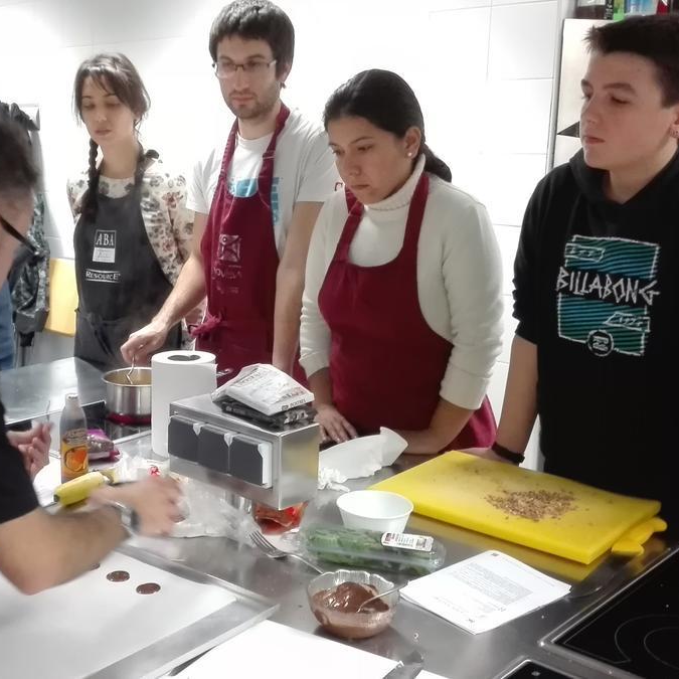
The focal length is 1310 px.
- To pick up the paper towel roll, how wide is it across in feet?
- About 0.4ft
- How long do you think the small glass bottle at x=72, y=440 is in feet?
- About 0.5ft
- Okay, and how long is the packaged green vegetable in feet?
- About 0.7ft
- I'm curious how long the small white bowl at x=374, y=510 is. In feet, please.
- About 0.4ft
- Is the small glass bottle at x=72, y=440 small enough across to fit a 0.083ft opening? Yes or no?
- No
